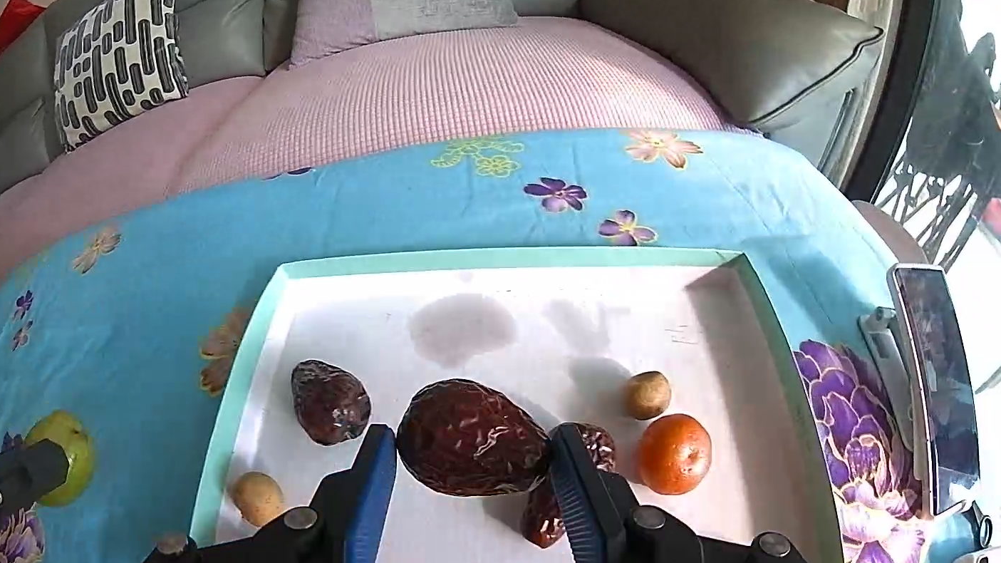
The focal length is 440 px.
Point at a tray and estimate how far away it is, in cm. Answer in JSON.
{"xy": [249, 348], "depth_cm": 22.1}
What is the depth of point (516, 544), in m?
0.17
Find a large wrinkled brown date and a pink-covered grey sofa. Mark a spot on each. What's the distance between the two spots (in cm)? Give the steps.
Large wrinkled brown date: pixel (471, 445), depth: about 10.6 cm
Pink-covered grey sofa: pixel (442, 70), depth: about 49.3 cm
Difference across the image: about 35.8 cm
Depth difference = 49.3 - 10.6 = 38.7 cm
Distance = sqrt(difference across the image^2 + depth difference^2) = sqrt(35.8^2 + 38.7^2) = 52.7 cm
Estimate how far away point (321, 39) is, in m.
0.60
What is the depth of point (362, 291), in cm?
26.5
